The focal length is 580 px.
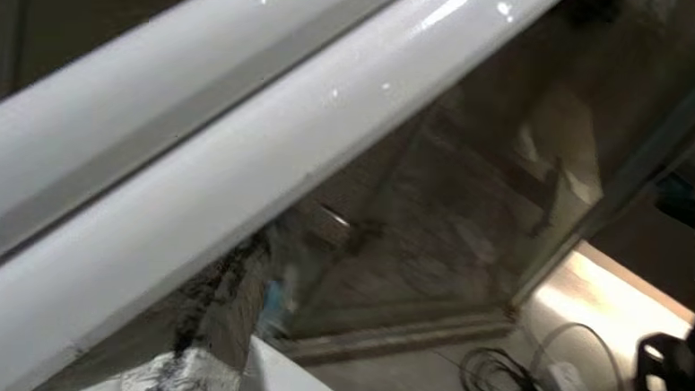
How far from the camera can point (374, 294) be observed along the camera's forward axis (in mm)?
949

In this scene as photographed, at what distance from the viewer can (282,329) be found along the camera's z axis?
912 millimetres

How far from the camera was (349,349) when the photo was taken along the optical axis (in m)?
0.942

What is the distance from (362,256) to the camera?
882 millimetres

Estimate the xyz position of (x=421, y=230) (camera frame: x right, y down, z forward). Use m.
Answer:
(0.117, 0.054, 0.884)

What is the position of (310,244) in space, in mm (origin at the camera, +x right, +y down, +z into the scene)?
(-48, 72, 848)

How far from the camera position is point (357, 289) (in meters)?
0.927

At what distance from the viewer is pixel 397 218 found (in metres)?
0.843

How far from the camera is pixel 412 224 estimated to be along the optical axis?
0.866 metres

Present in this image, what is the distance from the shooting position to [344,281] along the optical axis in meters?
0.900

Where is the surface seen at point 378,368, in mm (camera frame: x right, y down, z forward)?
(53, 281, 930)

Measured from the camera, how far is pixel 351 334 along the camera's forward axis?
3.170 feet
